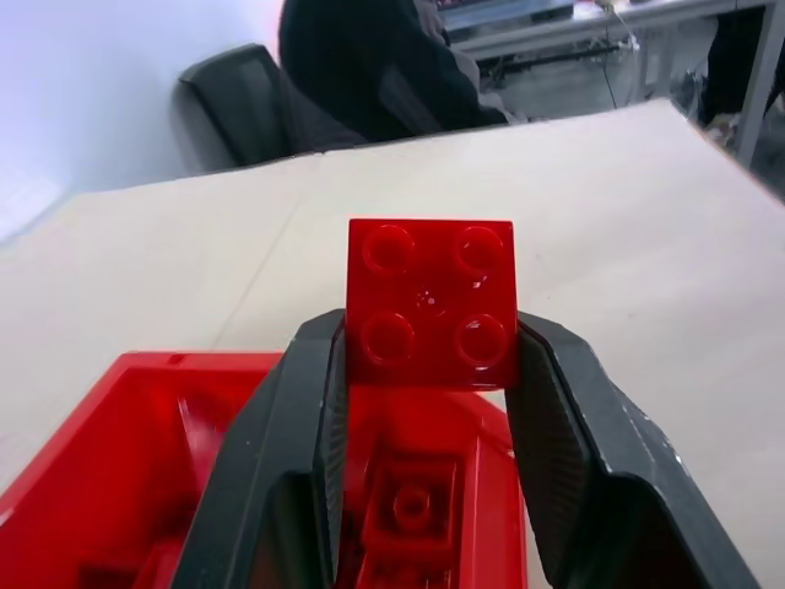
Measure the width of the small red studded plastic brick from the image.
Answer:
3.2 cm.
Estimate how far from the lens the small red studded plastic brick is.
Answer:
9.2 cm.
